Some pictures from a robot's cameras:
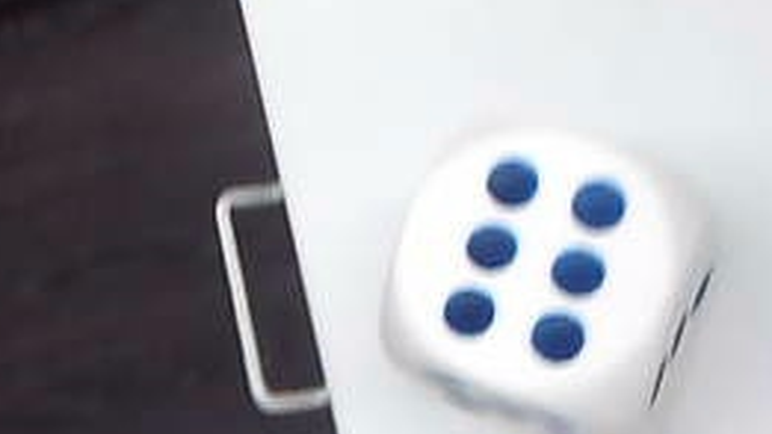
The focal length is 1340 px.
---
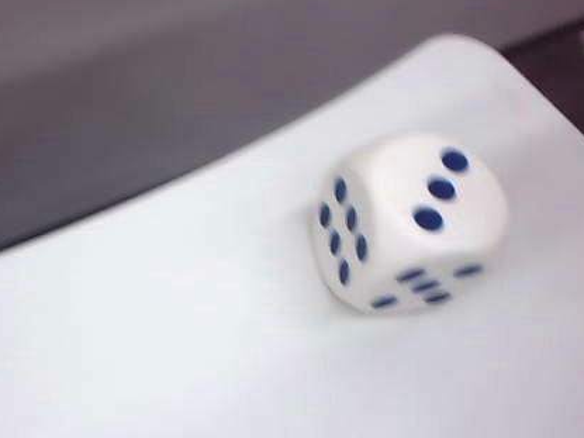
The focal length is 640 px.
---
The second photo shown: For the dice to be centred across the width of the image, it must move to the left.
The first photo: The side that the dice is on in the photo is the right.
